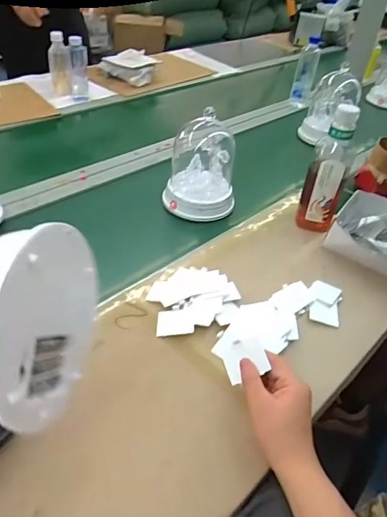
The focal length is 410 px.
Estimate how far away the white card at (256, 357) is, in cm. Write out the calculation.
Edge pixels: (224, 367), (265, 351)
Real size ~ 5.5 cm
Apparent size = sqrt((265 - 224)**2 + (367 - 351)**2) = 44 px
Distance = focal length * real size / apparent size = 410 * 5.5 / 44 = 51.2 cm
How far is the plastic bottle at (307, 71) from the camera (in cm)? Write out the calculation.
Edge pixels: (315, 35), (296, 107)
Real size ~ 25.1 cm
Apparent size = sqrt((315 - 296)**2 + (107 - 35)**2) = 74 px
Distance = focal length * real size / apparent size = 410 * 25.1 / 74 = 139.1 cm
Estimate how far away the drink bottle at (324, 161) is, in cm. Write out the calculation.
Edge pixels: (351, 105), (307, 230)
Real size ~ 25.7 cm
Apparent size = sqrt((351 - 307)**2 + (230 - 105)**2) = 133 px
Distance = focal length * real size / apparent size = 410 * 25.7 / 133 = 79.2 cm
